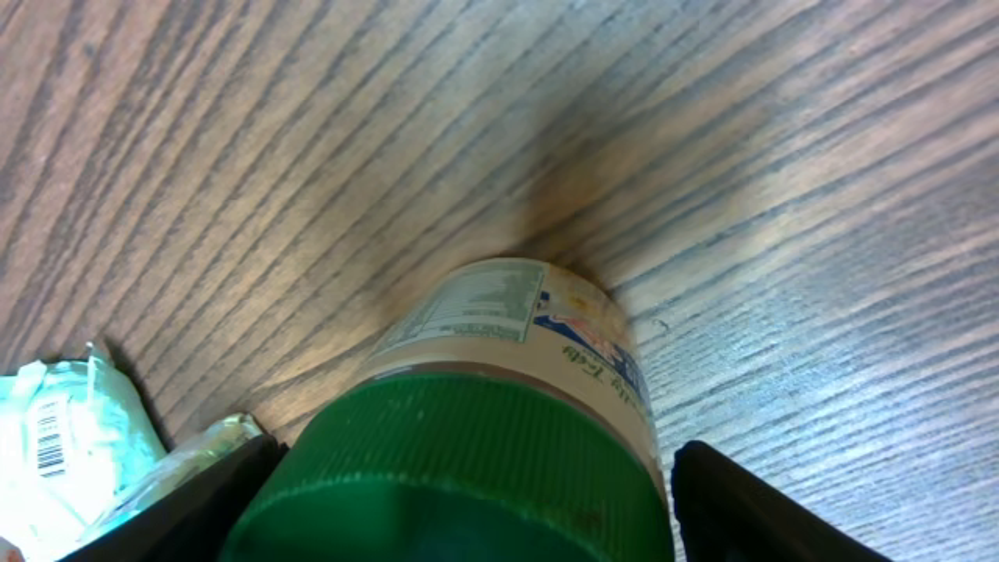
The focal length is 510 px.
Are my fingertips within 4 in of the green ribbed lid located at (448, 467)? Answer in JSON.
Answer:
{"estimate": true}
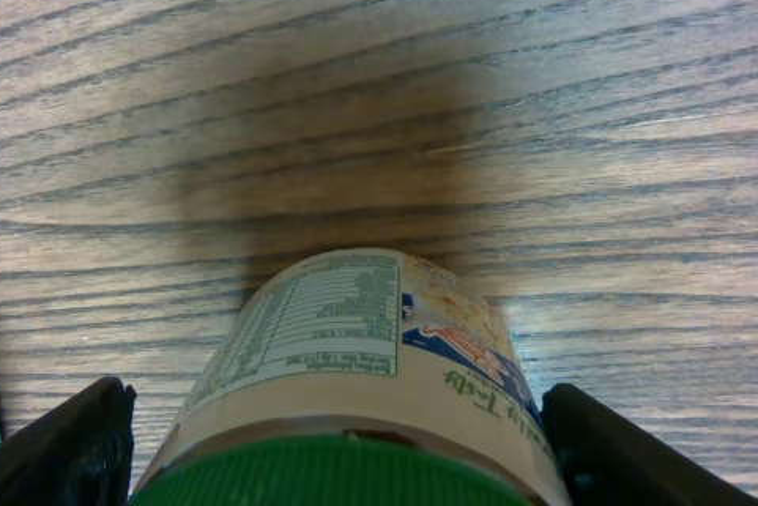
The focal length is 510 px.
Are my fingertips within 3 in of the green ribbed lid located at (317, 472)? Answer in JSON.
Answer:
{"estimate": true}
